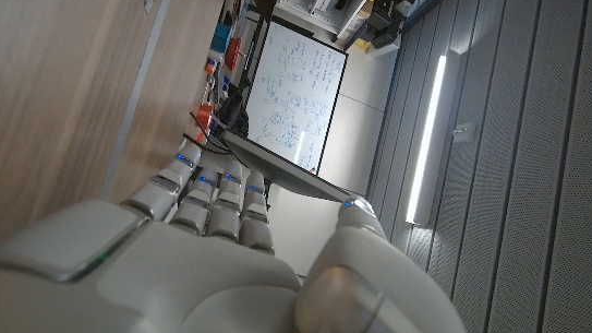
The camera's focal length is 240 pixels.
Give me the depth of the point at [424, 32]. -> 2.51m
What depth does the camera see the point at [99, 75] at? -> 0.17m
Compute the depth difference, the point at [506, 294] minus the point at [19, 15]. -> 1.22m
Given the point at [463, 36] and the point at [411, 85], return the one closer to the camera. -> The point at [463, 36]
